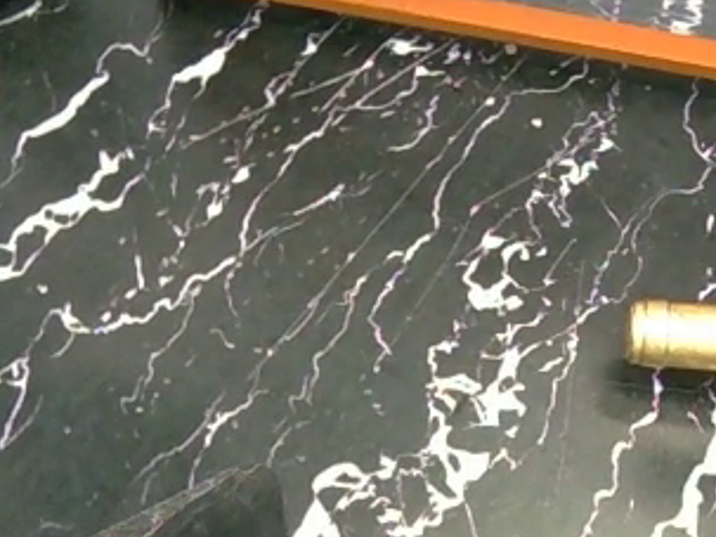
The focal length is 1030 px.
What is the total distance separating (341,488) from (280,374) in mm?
60

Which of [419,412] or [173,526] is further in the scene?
[419,412]

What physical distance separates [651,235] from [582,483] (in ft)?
0.430

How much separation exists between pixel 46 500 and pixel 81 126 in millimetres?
186

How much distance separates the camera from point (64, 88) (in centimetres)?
55.9

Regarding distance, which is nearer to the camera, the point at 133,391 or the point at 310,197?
the point at 133,391

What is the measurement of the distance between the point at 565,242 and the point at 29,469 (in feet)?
0.830

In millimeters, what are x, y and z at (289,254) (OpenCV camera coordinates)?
(-29, -6, 501)

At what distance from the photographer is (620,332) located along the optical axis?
463 millimetres

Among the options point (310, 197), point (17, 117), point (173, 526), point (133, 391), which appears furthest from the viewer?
point (17, 117)

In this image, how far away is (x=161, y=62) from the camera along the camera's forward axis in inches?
22.12

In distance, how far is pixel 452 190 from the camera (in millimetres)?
509

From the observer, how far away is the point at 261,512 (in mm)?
144

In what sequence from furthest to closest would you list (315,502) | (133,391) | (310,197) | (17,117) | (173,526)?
(17,117)
(310,197)
(133,391)
(315,502)
(173,526)

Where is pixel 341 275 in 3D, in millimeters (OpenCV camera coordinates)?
(-6, 4, 493)

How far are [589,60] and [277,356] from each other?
0.737ft

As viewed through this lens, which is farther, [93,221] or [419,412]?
[93,221]

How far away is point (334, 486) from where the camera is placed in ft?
1.457

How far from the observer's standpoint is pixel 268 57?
558 millimetres

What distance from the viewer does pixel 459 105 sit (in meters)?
0.533

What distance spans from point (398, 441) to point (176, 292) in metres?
0.124

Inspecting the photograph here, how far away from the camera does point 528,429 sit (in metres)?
0.446

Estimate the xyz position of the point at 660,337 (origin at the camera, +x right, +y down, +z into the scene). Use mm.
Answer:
(125, 28, 413)
